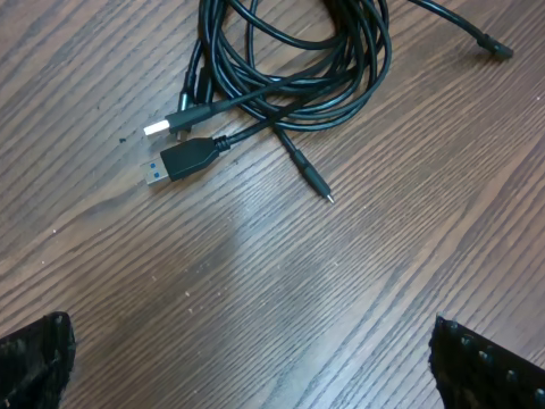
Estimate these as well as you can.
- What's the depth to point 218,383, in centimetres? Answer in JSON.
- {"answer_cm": 23.2}
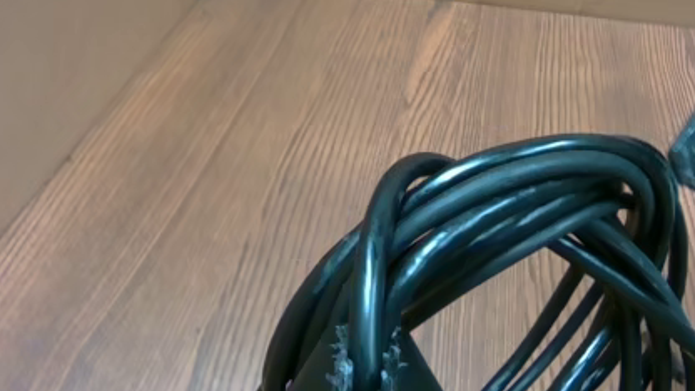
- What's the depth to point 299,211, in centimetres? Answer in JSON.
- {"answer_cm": 59.2}
